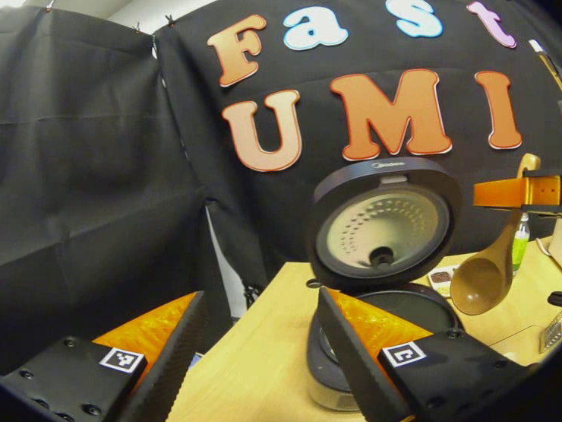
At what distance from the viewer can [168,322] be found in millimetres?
101

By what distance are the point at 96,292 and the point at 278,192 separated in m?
0.749

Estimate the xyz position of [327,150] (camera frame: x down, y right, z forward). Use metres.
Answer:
(-0.226, 0.159, 0.773)

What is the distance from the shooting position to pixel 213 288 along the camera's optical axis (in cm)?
110.5

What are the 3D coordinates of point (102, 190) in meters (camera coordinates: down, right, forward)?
(-0.060, -0.532, 0.580)

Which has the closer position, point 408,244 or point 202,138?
point 408,244

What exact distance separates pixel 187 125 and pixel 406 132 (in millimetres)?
849

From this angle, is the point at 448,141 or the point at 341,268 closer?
the point at 341,268

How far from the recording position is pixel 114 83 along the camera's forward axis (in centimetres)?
61.8

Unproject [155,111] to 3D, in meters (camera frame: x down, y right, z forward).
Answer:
(-0.461, -0.510, 0.820)

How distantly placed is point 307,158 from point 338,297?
73.4 cm

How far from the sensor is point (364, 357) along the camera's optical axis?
76mm

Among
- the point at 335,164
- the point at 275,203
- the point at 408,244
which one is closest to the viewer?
the point at 408,244

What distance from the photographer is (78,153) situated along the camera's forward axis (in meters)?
0.505

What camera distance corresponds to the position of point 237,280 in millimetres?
1205

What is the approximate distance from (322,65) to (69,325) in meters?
1.184

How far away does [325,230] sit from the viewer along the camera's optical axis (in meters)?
0.333

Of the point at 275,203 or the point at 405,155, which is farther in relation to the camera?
the point at 275,203

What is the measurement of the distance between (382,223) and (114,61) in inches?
42.42

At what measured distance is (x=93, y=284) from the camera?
50.0 cm

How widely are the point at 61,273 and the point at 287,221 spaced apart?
32.26 inches

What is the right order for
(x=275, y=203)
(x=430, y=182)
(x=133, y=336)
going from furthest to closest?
(x=275, y=203) > (x=430, y=182) > (x=133, y=336)

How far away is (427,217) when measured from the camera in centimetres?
30.5
